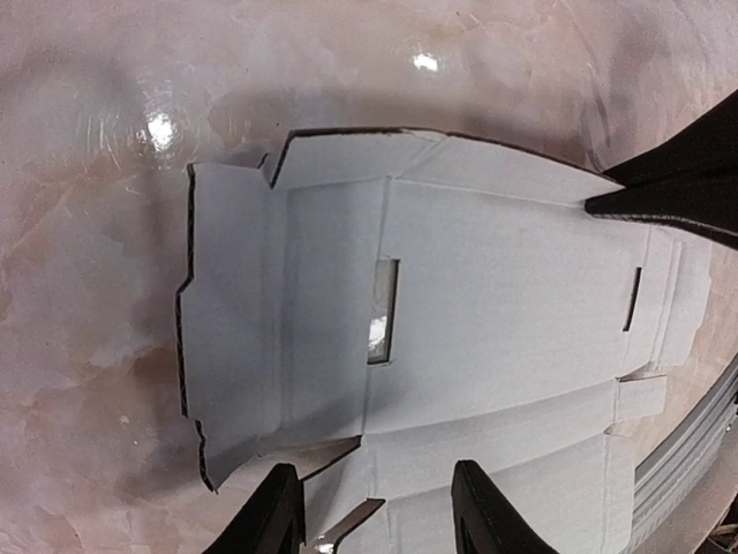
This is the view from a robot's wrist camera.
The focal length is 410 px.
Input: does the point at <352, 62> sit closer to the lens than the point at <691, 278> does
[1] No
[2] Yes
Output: 2
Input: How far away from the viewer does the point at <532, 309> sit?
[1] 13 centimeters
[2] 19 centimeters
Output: 1
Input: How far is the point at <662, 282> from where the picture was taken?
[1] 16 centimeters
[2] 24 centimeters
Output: 1
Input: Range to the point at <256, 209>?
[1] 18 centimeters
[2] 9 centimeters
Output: 2
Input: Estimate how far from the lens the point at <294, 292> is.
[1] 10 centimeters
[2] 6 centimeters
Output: 1
